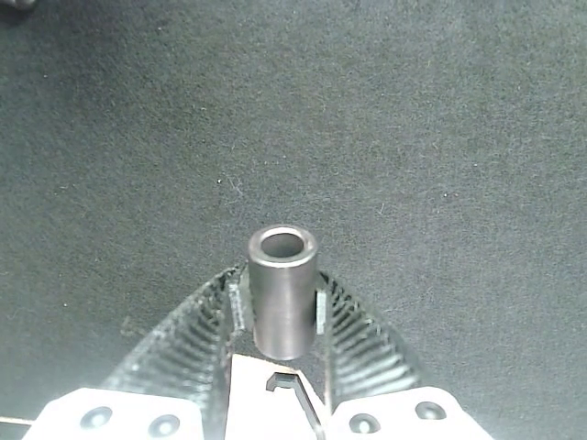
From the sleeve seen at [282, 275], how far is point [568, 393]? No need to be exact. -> 23 centimetres
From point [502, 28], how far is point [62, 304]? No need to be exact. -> 25 centimetres
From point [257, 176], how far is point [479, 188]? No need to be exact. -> 11 centimetres
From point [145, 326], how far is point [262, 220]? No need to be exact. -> 8 centimetres
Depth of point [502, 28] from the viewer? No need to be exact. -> 18 centimetres
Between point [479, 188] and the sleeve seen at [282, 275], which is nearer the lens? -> The sleeve seen at [282, 275]
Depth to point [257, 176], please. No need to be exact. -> 20 centimetres
